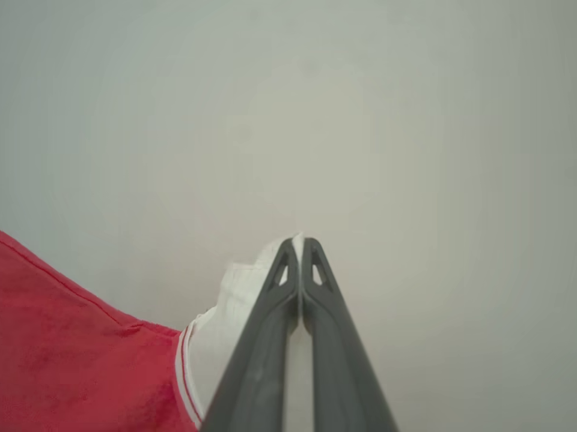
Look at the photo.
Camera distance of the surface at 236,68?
Approximately 366 millimetres
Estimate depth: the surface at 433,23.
Approximately 284 millimetres
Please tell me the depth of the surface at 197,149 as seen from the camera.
Approximately 400 millimetres
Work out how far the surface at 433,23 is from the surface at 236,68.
Approximately 227 millimetres
